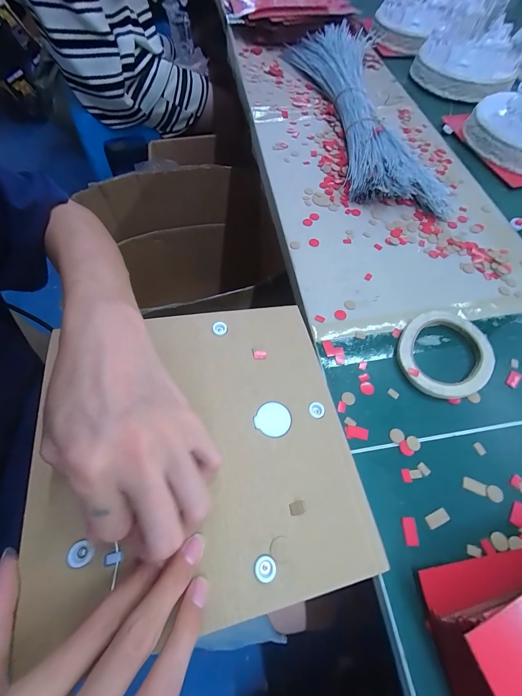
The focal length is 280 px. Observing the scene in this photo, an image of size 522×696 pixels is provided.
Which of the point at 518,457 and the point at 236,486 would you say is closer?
the point at 236,486

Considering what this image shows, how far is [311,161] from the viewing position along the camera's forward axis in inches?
18.50

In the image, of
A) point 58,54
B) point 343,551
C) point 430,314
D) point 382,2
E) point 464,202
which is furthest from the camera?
point 58,54

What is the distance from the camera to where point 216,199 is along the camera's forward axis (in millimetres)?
853

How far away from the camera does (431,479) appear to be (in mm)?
254

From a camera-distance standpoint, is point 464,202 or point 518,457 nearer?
point 518,457

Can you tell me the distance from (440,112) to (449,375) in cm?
67.5

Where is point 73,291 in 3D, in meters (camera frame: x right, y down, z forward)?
(-0.126, -0.038, 0.187)

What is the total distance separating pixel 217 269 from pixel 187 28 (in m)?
0.989

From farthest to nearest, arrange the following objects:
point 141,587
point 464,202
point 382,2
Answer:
point 382,2, point 464,202, point 141,587

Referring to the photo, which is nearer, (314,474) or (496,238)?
(314,474)

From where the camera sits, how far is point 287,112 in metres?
0.512

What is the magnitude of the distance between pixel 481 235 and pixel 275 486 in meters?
0.451

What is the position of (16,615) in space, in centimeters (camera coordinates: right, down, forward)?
(-13.1, 14.3, 14.8)

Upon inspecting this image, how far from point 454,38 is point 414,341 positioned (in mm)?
667

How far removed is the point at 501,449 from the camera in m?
0.268

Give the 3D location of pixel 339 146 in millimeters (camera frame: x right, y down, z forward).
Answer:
(134, -346, 476)

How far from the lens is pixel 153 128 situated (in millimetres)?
1105

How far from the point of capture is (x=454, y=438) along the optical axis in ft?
0.893

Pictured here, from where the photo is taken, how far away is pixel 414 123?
0.524 meters

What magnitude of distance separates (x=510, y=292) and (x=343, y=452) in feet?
1.086

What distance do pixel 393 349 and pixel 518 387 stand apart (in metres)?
0.137

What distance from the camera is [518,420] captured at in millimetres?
281
